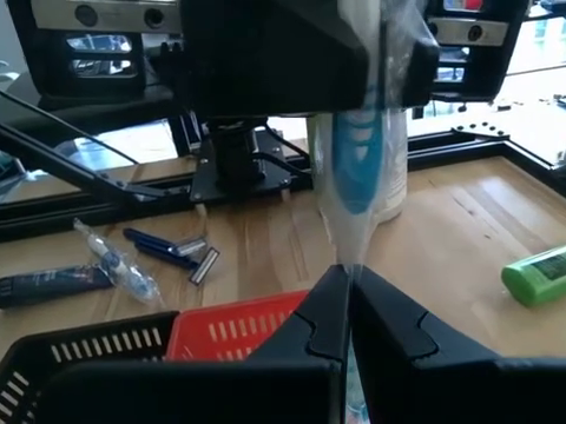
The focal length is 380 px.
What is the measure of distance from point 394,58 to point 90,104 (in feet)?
0.398

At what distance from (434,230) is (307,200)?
16.1 cm

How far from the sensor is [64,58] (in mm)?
138

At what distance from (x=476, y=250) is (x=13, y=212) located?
0.566m

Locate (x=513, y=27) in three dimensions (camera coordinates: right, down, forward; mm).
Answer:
(93, -75, 145)

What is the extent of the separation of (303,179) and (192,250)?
173mm

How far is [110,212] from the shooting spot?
49.5 centimetres

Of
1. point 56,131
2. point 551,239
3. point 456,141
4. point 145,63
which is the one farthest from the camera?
point 56,131

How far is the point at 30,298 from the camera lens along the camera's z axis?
379mm

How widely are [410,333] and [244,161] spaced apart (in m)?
0.438

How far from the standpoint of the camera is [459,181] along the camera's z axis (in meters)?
0.469

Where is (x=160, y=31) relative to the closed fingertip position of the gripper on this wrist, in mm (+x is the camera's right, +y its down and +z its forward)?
(-61, -79, 23)

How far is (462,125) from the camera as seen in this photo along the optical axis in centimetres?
55.7

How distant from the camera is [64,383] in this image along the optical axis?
0.036m

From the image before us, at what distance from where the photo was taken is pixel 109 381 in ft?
0.116

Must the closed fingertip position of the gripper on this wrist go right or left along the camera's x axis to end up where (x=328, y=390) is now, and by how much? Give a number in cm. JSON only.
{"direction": "left", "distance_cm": 1.6}

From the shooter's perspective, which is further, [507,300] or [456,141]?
[456,141]

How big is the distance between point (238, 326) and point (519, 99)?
11.666ft

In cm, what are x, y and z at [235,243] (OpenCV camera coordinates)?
(-5.1, 3.4, 42.6)

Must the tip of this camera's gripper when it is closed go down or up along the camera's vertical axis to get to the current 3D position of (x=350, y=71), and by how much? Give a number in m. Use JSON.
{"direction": "up", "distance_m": 0.047}

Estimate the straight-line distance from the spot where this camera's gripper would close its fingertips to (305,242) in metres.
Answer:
0.302

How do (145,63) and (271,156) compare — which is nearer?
(145,63)

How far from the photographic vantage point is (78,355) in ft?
0.914

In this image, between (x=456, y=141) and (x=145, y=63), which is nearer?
(x=145, y=63)

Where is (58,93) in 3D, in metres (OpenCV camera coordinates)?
(-0.080, -0.043, 0.144)

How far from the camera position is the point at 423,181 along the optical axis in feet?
1.579

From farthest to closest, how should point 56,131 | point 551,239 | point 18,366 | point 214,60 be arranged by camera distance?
point 56,131 → point 551,239 → point 18,366 → point 214,60
